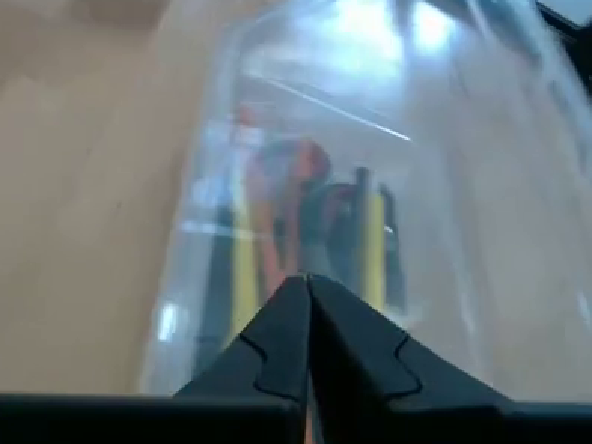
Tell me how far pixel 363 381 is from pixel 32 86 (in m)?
0.224

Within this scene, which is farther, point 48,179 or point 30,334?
point 48,179

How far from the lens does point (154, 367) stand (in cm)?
18.0

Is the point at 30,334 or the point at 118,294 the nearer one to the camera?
the point at 30,334

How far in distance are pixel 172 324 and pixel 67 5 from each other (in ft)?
0.645

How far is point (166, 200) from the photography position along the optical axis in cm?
22.5

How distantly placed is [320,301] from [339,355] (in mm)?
14

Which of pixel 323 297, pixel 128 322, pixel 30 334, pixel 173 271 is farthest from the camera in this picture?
pixel 173 271

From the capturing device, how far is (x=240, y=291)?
8.61 inches

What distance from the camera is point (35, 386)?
0.156 meters

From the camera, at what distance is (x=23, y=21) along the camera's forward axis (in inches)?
9.45

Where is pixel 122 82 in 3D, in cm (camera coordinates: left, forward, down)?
(9.3, 25.2, -7.5)

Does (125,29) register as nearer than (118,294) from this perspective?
No

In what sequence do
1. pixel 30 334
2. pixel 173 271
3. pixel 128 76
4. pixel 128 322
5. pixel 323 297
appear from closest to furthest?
1. pixel 323 297
2. pixel 30 334
3. pixel 128 322
4. pixel 173 271
5. pixel 128 76

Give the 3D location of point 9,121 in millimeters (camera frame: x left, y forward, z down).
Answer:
(128, 204, -45)

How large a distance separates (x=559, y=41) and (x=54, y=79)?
1.911ft

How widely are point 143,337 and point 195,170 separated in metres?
0.093

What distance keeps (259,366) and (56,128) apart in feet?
0.636

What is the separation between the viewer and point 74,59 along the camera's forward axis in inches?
9.59

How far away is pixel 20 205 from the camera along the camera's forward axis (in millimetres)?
186

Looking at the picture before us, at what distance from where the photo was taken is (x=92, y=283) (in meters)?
0.185

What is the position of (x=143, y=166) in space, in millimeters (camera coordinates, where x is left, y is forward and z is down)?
(74, 229, -27)

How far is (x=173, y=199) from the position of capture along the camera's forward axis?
0.228 meters
